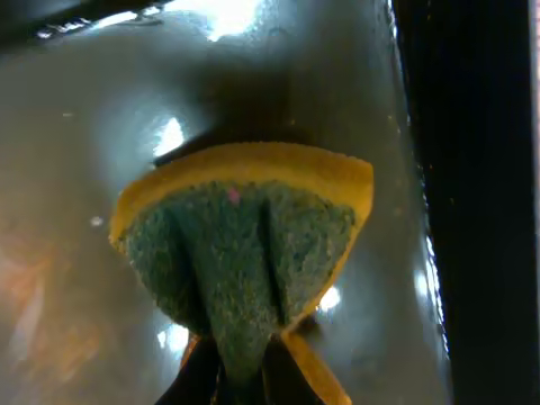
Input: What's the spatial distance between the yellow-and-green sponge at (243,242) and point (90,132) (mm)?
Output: 64 mm or so.
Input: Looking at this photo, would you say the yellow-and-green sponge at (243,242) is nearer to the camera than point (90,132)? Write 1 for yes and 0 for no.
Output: 1
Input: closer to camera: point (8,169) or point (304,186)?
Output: Point (304,186), by the look of it.
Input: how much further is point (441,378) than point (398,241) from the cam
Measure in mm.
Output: The gap is 21 mm.
